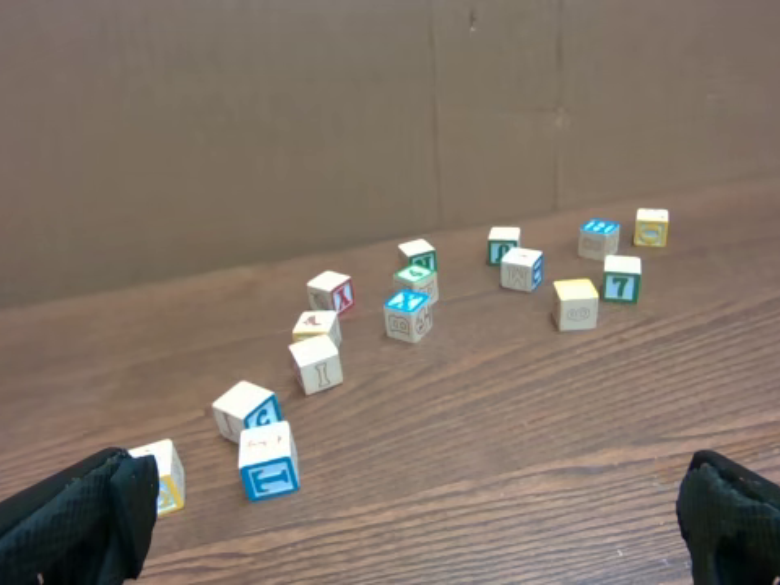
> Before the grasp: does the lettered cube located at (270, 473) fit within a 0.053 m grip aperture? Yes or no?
Yes
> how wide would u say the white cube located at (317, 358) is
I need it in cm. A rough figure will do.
3 cm
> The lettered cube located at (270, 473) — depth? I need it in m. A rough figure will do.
0.30 m
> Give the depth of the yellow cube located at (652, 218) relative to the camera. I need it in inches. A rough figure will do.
21 in
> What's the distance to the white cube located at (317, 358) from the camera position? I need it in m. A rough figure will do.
0.38 m
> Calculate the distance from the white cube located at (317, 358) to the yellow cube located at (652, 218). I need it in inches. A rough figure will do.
15 in
